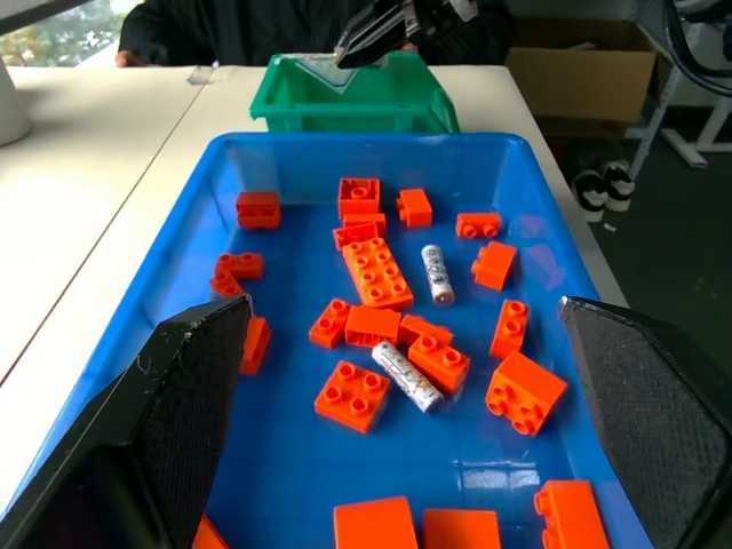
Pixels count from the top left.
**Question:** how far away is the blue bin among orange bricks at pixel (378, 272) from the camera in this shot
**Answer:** approx. 28.9 centimetres

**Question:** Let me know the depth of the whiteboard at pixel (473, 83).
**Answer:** not in the image

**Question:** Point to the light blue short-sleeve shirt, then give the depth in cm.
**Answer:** no light blue short-sleeve shirt visible

